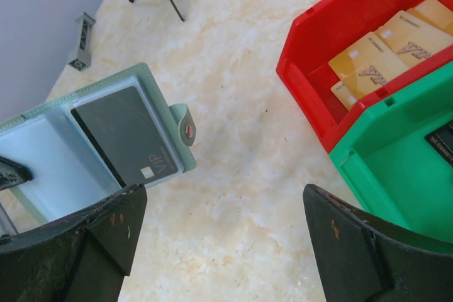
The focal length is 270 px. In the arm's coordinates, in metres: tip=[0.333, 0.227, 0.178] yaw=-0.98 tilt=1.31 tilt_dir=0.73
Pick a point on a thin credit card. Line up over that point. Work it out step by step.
Thin credit card: at (115, 122)
Spot straight below the gripper: (296, 227)
Error right in the image ≈ -0.097 m
Error up in the image ≈ 0.067 m
Image right, in the arm's axes = (cos(yaw), sin(yaw)) = (cos(-0.98), sin(-0.98)) = (0.557, -0.830)
Image up, in the arm's axes = (-sin(yaw), cos(yaw)) = (0.830, 0.557)
Move = error right × image right + error up × image up = -0.097 × (0.557, -0.830) + 0.067 × (0.830, 0.557) = (0.002, 0.118) m
Goal = tip + move = (0.333, 0.227) + (0.002, 0.118) = (0.335, 0.345) m
Length of the move = √(0.002² + 0.118²) = 0.118 m
Lined up before moving (within 0.02 m)? 0.118 ≥ 0.02, so no
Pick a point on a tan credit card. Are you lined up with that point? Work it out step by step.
Tan credit card: at (415, 40)
Spot straight below the gripper: (296, 227)
Error right in the image ≈ 0.142 m
Error up in the image ≈ 0.167 m
Image right, in the arm's axes = (cos(yaw), sin(yaw)) = (cos(-0.98), sin(-0.98)) = (0.557, -0.830)
Image up, in the arm's axes = (-sin(yaw), cos(yaw)) = (0.830, 0.557)
Move = error right × image right + error up × image up = 0.142 × (0.557, -0.830) + 0.167 × (0.830, 0.557) = (0.218, -0.025) m
Goal = tip + move = (0.333, 0.227) + (0.218, -0.025) = (0.551, 0.202) m
Length of the move = √(0.218² + (-0.025)²) = 0.219 m
Lined up (within 0.02 m)? 0.219 ≥ 0.02, so no
